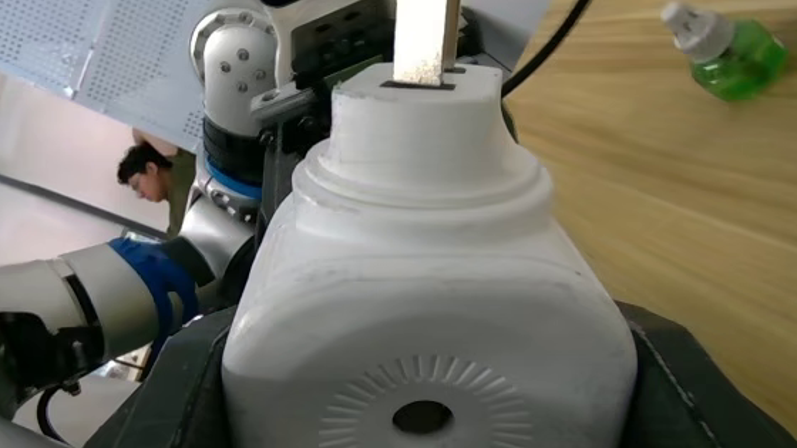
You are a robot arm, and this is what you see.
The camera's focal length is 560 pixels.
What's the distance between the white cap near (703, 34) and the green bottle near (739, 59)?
2.6 cm
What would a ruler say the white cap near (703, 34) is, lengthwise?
3.8 cm
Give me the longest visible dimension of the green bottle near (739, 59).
7.5 cm
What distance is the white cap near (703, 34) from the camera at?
33.6 cm
